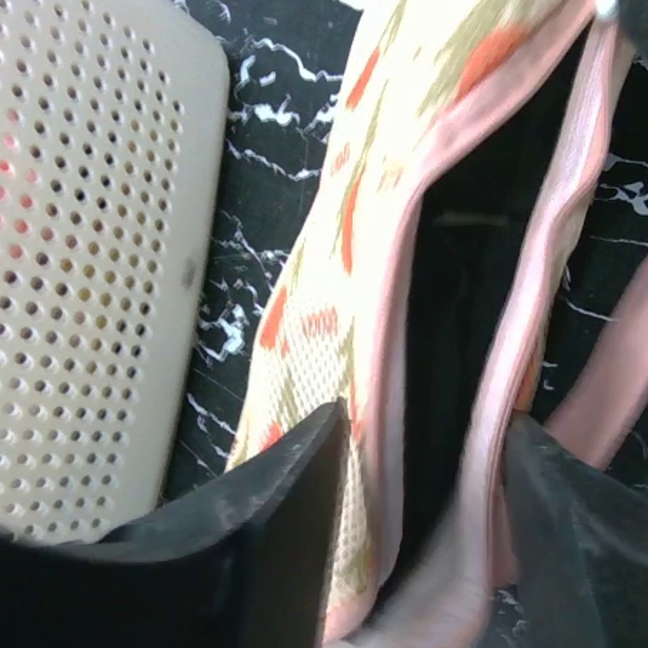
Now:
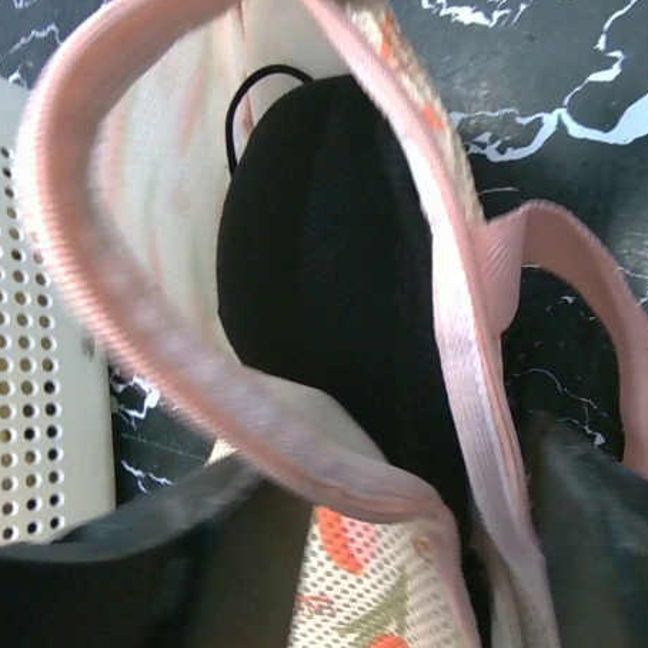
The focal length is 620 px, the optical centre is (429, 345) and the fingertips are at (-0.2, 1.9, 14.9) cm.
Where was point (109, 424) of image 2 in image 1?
[187, 357]
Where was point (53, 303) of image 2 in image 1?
[168, 230]
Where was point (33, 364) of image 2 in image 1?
[136, 283]
